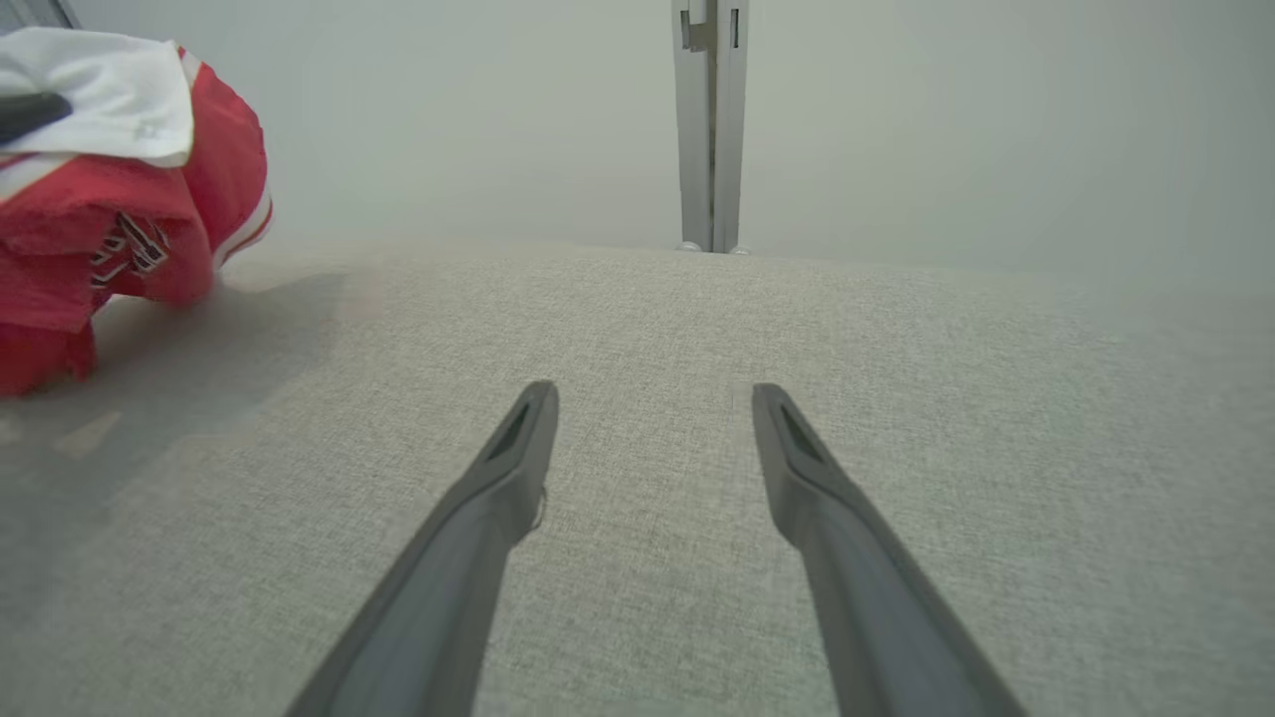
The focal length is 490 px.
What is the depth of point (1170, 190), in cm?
47.3
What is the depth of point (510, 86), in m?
0.61
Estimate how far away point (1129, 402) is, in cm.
20.2
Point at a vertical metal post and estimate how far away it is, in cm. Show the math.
Location: (699, 119)
Endpoints: (676, 126), (744, 126)
Size in the image = 744 - 676 = 68 px
True size ≈ 7.9 cm
Depth = focal length · true size / size in the image = 490 · 7.9 / 68 = 56.9 cm
